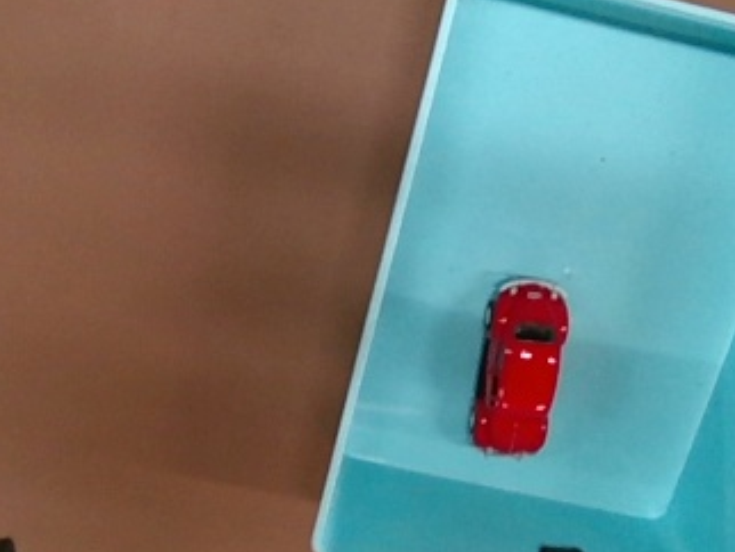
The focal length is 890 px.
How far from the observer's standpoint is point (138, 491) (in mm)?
575

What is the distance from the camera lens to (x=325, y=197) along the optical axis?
51.3 centimetres

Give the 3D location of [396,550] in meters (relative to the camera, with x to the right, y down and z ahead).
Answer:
(0.015, 0.151, 0.492)

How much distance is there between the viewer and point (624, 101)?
496mm

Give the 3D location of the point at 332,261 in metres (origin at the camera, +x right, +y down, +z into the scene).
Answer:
(-0.021, -0.009, 0.526)

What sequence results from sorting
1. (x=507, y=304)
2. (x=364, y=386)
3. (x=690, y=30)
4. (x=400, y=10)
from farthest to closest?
(x=364, y=386) > (x=507, y=304) > (x=400, y=10) > (x=690, y=30)

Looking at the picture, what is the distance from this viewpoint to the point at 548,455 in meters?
0.567

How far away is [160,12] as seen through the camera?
479 millimetres

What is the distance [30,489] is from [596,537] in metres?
0.362

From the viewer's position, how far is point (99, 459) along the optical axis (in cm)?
56.7

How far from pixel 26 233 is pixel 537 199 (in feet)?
0.990

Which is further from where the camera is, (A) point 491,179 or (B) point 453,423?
(B) point 453,423

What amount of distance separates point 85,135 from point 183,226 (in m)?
0.076

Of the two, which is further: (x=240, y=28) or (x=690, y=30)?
(x=240, y=28)

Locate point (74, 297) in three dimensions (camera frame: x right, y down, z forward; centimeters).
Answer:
(-17.8, 1.3, 53.1)

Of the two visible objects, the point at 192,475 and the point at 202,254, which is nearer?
the point at 202,254

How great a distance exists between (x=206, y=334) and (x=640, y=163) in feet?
0.903

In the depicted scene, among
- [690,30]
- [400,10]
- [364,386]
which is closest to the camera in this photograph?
[690,30]

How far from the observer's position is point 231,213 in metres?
0.516

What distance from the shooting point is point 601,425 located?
1.841 ft

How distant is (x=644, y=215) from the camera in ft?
1.697

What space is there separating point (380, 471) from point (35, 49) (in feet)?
1.068

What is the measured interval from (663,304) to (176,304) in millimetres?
293
